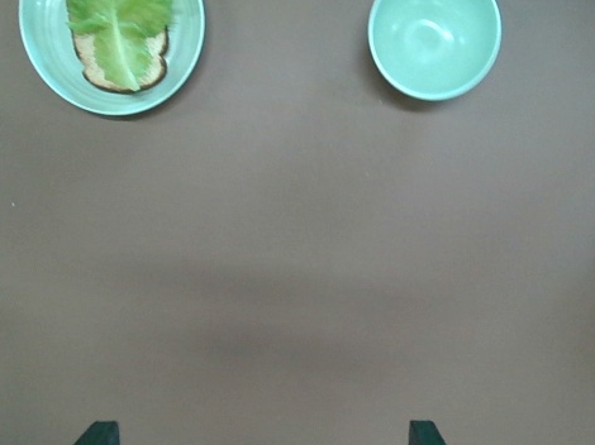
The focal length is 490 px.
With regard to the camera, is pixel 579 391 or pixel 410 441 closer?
pixel 410 441

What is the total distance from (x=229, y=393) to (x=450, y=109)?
428 mm

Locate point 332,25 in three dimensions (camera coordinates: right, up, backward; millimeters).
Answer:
(39, 219, -557)

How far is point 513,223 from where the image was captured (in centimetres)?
57.6

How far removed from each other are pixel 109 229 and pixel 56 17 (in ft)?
0.793

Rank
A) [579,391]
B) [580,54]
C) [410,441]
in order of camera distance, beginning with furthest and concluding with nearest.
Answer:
1. [579,391]
2. [580,54]
3. [410,441]

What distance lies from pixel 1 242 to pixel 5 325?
0.104 m

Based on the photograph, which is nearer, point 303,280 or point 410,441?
point 410,441

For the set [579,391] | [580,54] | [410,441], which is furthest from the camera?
[579,391]

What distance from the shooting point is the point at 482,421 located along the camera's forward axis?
1.963 ft

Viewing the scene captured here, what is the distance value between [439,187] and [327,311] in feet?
0.645

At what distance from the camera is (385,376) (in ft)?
1.946

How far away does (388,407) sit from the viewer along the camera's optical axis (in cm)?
59.7

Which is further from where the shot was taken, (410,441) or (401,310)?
(401,310)

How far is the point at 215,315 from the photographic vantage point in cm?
58.7

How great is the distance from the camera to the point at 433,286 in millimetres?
583

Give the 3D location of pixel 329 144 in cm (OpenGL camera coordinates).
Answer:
(3.7, 8.9, -56.9)

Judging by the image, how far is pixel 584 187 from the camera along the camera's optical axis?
57.1 centimetres

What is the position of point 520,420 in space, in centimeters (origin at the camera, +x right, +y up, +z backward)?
(27.9, -24.8, -59.8)

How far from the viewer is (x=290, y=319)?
0.587 metres

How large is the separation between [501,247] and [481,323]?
95mm

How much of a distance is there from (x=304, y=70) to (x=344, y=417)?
1.377 ft

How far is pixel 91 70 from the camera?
0.542m
